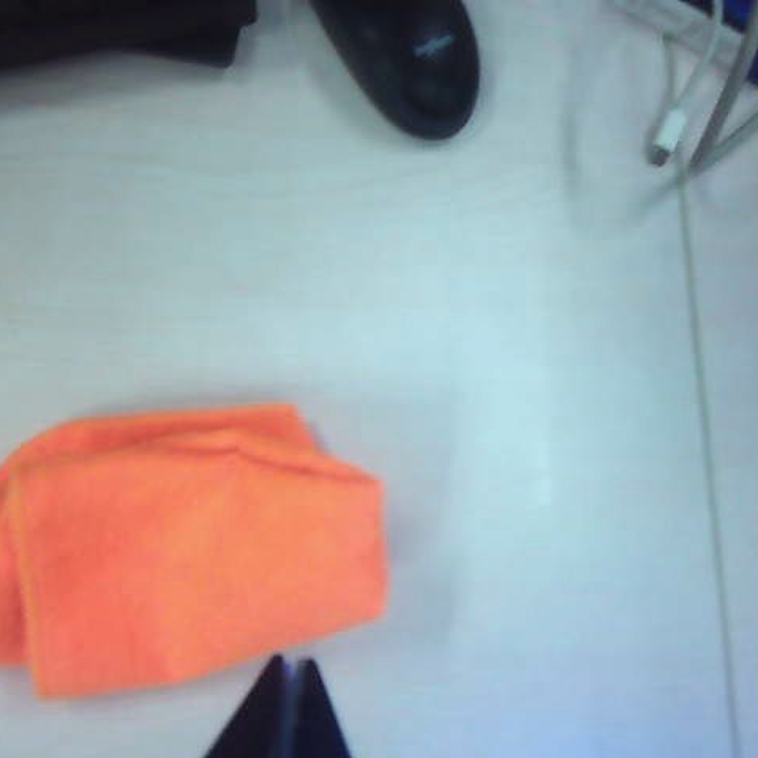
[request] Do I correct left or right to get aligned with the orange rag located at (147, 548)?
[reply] Left for the orange rag located at (147, 548).
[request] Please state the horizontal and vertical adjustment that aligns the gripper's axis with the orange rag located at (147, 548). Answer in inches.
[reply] Shift 2.6 in left and 3.7 in down.
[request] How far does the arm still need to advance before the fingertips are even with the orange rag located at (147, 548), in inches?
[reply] 5.0 in.
